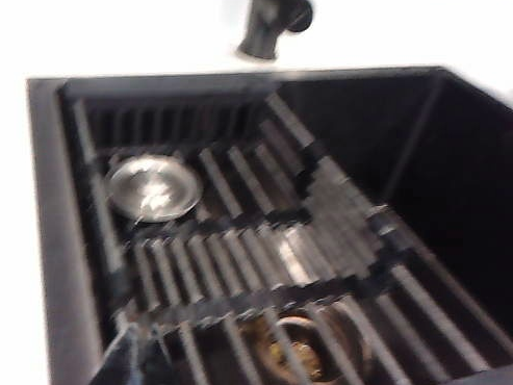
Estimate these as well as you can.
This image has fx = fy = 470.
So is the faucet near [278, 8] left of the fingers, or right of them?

right

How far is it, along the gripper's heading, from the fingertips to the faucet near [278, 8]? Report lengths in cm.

40.1 cm

